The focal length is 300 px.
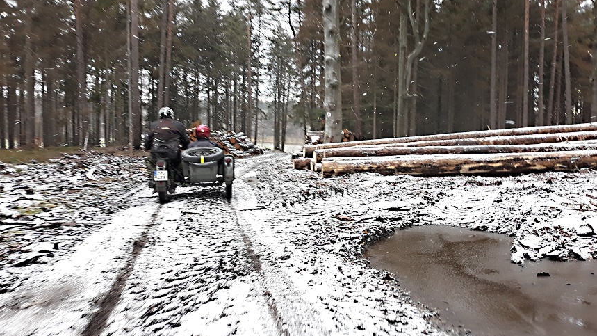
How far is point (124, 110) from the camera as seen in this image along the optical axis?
28.1 m

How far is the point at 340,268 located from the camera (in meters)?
2.68

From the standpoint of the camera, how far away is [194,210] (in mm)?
5207

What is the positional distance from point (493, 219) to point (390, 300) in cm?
261

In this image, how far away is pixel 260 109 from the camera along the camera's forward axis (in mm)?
37394

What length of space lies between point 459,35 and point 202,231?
98.0ft

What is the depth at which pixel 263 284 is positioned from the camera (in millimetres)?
2410

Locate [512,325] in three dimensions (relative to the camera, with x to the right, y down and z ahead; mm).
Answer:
(1297, 955, 1812)

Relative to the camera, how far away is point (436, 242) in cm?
338

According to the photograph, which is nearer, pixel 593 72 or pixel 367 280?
pixel 367 280

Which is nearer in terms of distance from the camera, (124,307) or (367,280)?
(124,307)

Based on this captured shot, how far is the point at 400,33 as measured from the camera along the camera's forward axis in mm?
19953

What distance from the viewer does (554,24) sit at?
2252 cm

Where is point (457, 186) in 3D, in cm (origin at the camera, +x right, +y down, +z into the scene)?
(323, 37, 605)

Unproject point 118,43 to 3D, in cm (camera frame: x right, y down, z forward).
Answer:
(-1379, -954, 2300)

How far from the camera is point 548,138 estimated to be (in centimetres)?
754

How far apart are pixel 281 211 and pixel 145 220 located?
2.06 metres

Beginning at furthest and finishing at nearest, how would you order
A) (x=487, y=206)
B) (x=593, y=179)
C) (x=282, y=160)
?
(x=282, y=160), (x=593, y=179), (x=487, y=206)

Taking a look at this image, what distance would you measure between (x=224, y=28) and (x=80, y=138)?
17.8m

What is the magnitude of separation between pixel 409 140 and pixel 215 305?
8.72 metres

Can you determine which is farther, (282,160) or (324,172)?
(282,160)

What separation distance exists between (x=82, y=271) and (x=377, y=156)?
725 cm

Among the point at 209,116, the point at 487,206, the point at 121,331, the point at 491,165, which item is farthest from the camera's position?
the point at 209,116
